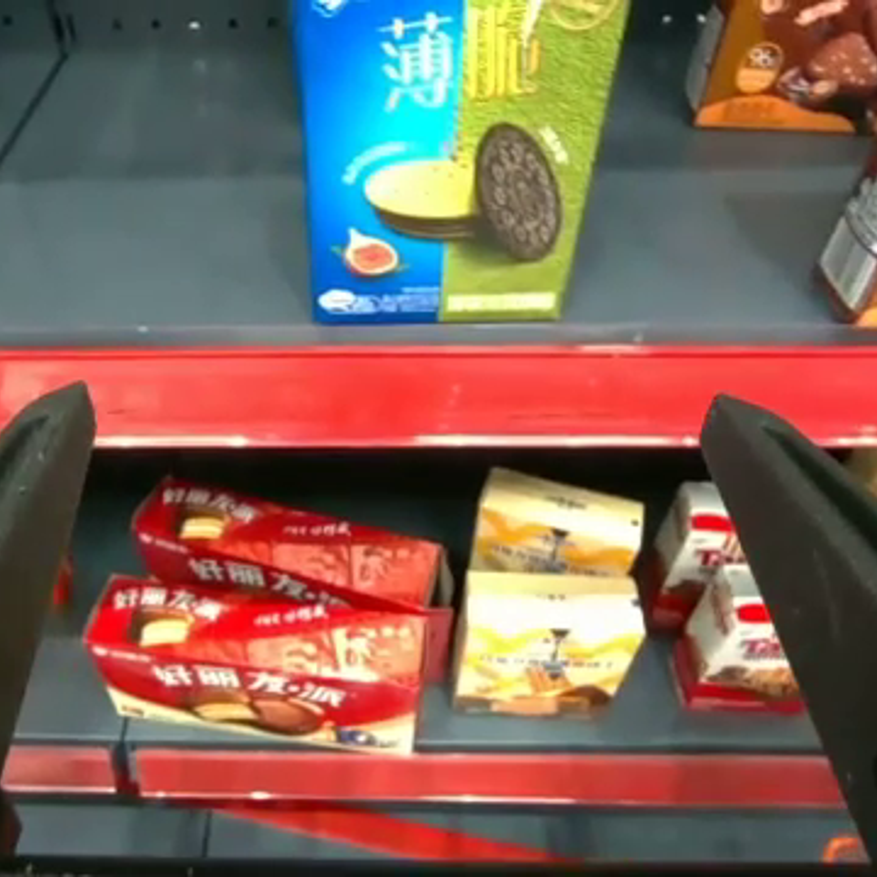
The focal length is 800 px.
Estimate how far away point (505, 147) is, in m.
0.258
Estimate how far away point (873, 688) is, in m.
0.083
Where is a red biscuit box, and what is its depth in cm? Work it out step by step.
Pixel: (239, 661)
Edge pixels: (85, 638), (420, 688)
Apparent size = sqrt((420 - 85)^2 + (688 - 638)^2) = 339 px
Real size ≈ 23.2 cm
Distance from the camera = focal length * real size / apparent size = 800 * 23.2 / 339 = 54.7 cm
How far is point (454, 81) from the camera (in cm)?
24.2
